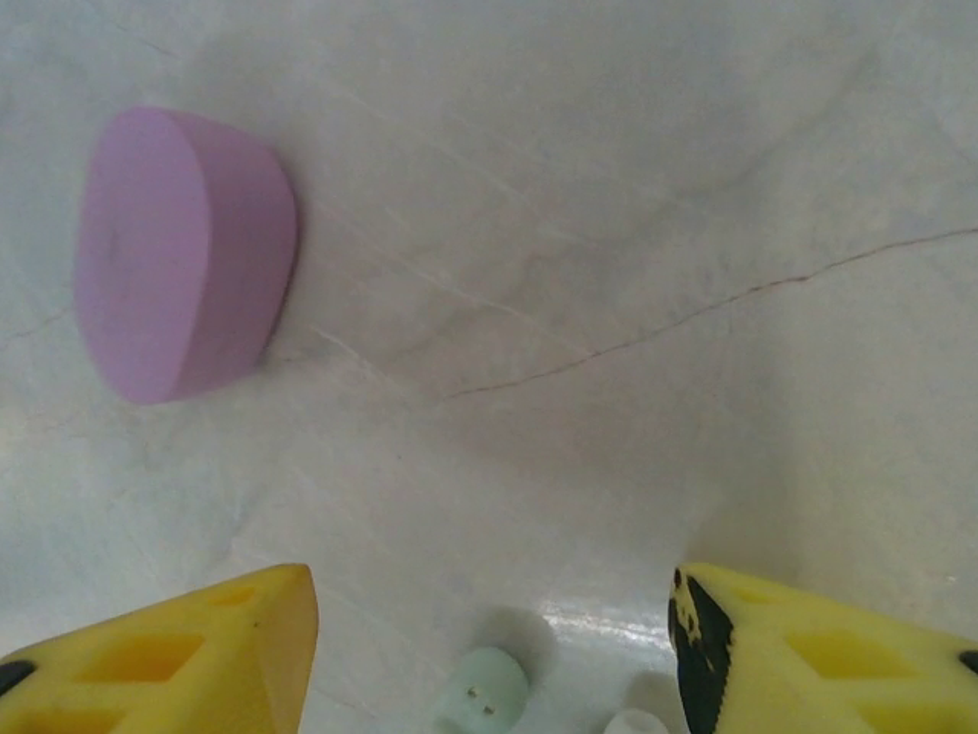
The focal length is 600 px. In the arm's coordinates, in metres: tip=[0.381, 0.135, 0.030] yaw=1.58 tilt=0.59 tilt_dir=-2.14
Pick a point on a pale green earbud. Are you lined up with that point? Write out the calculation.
Pale green earbud: at (482, 688)
Going straight down, the gripper lands at: (538, 551)
Error right in the image ≈ -0.007 m
Error up in the image ≈ -0.024 m
Image right, in the arm's axes = (cos(yaw), sin(yaw)) = (cos(1.58), sin(1.58)) = (-0.009, 1.000)
Image up, in the arm's axes = (-sin(yaw), cos(yaw)) = (-1.000, -0.009)
Move = error right × image right + error up × image up = -0.007 × (-0.009, 1.000) + (-0.024) × (-1.000, -0.009) = (0.024, -0.007) m
New position = tip + move = (0.381, 0.135) + (0.024, -0.007) = (0.405, 0.128) m
Distance to move = √(0.024² + (-0.007)²) = 0.025 m
Lined up (within 0.02 m)? 0.025 ≥ 0.02, so no
